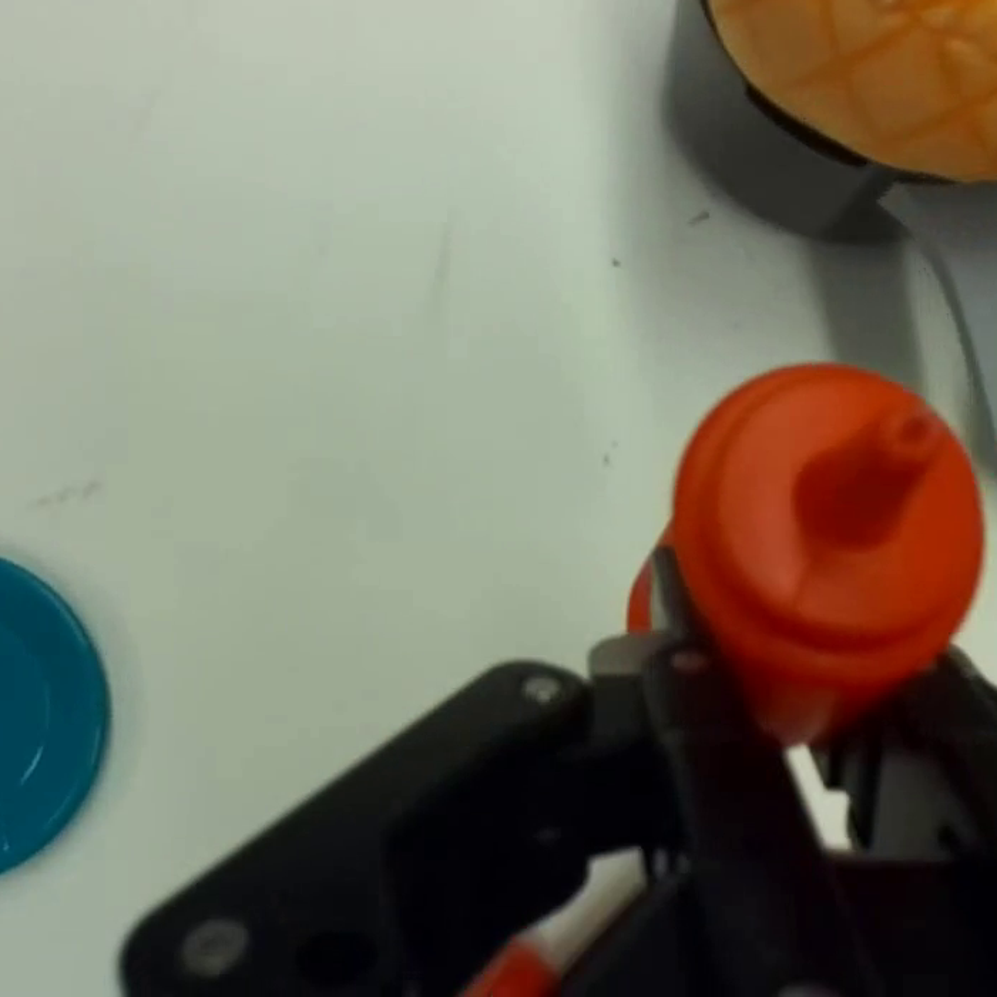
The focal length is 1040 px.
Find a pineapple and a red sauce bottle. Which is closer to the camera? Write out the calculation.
Pineapple: pixel (979, 70), depth ≈ 18.4 cm
Red sauce bottle: pixel (832, 519), depth ≈ 11.3 cm
Depths: 11.3 < 18.4
Closer to the camera: red sauce bottle
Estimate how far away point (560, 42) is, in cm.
31.0
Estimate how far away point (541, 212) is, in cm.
31.0
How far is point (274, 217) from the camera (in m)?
0.314
